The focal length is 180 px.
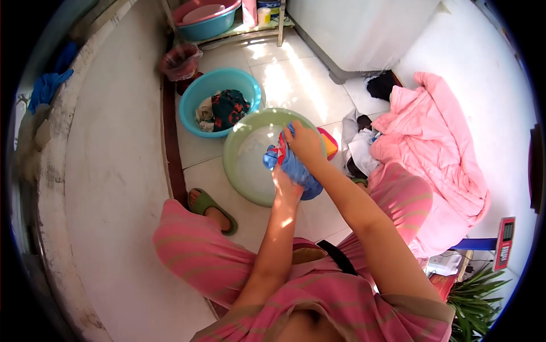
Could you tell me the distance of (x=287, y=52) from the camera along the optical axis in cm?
94.2

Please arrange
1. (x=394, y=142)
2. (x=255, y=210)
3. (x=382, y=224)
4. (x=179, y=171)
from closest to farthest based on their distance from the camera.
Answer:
(x=382, y=224) → (x=394, y=142) → (x=179, y=171) → (x=255, y=210)

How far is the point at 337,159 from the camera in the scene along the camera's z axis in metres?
0.801

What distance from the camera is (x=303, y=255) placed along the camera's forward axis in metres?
0.525

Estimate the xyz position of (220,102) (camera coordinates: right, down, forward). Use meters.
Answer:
(-0.230, -0.288, 0.697)

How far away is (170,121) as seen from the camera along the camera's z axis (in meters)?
0.754

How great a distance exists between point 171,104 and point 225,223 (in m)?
0.695

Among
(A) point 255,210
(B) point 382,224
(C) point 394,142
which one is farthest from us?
(A) point 255,210

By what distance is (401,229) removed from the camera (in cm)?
31.5

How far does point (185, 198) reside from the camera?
69.4 centimetres

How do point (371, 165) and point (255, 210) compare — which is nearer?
point (371, 165)

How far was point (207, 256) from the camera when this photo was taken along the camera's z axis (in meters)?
0.293

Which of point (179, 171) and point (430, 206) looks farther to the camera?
point (179, 171)

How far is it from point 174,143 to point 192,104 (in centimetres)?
20.8

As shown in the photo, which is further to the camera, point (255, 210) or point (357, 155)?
point (255, 210)

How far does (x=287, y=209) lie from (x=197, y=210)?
45.2 centimetres

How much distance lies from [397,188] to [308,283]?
0.321 meters

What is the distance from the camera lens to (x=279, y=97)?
2.848 ft

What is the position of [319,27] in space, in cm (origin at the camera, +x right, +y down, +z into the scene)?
(24.9, -77.7, 71.2)

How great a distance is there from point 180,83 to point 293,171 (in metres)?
0.888

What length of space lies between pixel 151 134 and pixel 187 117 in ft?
0.606

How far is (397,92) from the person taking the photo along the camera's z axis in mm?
629

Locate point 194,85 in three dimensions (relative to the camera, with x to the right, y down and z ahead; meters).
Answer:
(-0.374, -0.396, 0.704)
